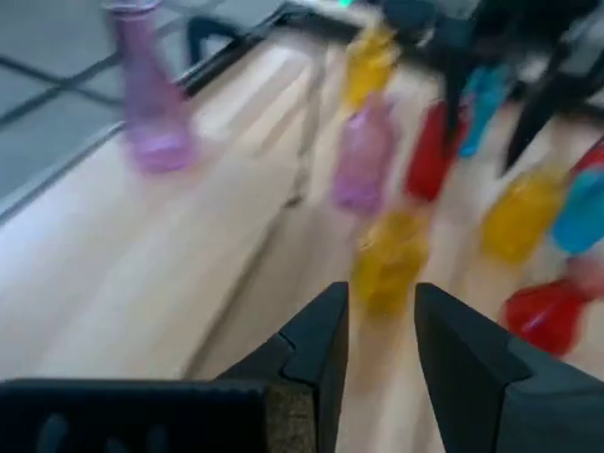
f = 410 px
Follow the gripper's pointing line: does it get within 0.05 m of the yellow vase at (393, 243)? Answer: No
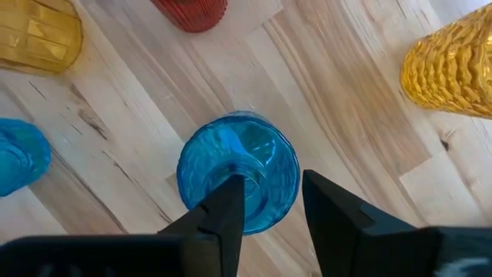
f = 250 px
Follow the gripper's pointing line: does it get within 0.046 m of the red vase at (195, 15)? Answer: No
